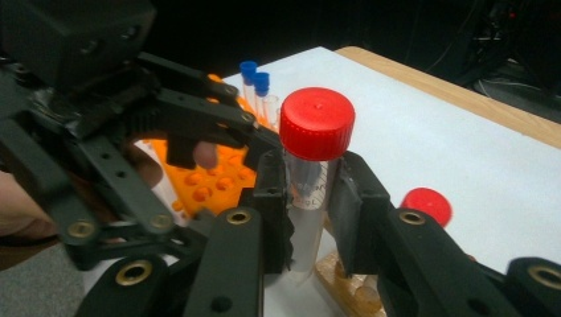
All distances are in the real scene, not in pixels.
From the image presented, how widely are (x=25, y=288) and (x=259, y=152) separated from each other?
1.31 m

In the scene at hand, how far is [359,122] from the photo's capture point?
404 millimetres

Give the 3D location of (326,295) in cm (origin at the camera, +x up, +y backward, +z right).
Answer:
(-11.0, -23.0, 3.7)

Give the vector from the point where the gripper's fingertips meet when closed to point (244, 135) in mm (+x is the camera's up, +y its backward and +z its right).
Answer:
(18, -35, -27)

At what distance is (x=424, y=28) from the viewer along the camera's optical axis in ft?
4.53

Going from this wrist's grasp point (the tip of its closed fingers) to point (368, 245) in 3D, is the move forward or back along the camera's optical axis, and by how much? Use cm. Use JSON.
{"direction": "back", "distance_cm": 3.6}

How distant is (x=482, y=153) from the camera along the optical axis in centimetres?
34.3

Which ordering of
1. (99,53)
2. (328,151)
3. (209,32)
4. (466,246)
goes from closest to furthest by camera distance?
(328,151), (99,53), (466,246), (209,32)

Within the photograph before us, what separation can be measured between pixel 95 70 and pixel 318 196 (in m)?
0.12

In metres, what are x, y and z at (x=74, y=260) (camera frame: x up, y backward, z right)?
(-0.032, -0.089, -0.064)

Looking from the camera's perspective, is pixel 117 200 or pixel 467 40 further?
pixel 467 40

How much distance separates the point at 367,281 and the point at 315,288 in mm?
43

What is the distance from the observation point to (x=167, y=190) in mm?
321

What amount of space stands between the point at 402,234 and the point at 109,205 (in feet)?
0.35

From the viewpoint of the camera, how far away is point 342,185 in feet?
0.26

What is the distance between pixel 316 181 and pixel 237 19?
3.753ft

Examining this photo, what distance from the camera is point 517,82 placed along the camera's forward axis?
169.6 cm

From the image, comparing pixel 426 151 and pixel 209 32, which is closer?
pixel 426 151

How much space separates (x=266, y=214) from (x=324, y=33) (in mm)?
1572

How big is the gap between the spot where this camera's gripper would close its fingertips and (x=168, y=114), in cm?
7.7

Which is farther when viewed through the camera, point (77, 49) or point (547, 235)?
point (547, 235)

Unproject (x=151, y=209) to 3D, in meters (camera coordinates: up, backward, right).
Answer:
(-0.018, -0.100, -0.045)

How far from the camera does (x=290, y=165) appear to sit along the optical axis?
0.08m

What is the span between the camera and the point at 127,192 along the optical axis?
0.333 feet

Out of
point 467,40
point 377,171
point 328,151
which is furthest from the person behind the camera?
point 467,40

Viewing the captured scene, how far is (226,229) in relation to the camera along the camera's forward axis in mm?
63

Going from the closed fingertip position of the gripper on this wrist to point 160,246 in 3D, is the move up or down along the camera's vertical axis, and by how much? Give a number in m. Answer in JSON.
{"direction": "down", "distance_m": 0.023}
